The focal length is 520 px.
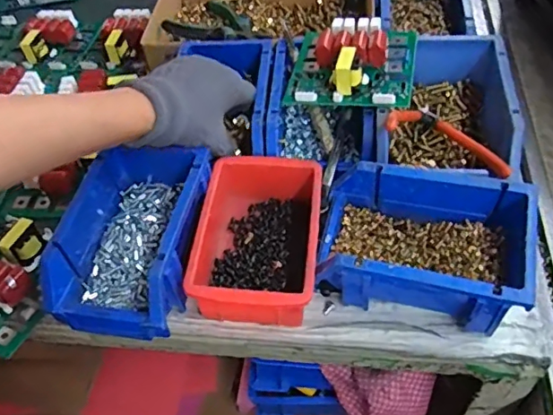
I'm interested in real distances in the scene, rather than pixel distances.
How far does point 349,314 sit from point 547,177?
0.265 meters

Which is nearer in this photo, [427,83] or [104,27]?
[427,83]

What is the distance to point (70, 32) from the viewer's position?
0.712m

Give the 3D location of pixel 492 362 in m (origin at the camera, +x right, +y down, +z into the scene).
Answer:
(0.165, 0.119, 0.395)

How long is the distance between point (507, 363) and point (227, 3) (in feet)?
1.812

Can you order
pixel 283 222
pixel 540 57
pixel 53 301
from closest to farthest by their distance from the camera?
1. pixel 53 301
2. pixel 283 222
3. pixel 540 57

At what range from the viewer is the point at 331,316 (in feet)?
1.400

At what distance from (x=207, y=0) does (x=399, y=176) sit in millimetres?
427

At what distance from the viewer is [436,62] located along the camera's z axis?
21.55 inches

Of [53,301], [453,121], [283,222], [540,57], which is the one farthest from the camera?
[540,57]

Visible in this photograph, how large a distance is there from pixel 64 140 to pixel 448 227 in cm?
31.2

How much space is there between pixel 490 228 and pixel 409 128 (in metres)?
0.155

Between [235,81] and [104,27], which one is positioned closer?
[235,81]

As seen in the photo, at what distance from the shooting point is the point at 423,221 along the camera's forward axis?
451 mm

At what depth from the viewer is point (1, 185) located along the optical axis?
34.4cm

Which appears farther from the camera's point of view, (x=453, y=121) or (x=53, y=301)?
(x=453, y=121)

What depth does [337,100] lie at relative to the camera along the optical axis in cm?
47.6

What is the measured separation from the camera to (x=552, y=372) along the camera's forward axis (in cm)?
41.1

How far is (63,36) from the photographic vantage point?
2.327ft

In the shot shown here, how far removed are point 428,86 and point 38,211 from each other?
0.427 meters

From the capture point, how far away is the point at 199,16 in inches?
27.17

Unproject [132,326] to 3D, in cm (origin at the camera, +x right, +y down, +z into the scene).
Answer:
(-11.1, 9.2, 39.9)

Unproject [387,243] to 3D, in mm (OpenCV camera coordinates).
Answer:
(95, 31, 444)
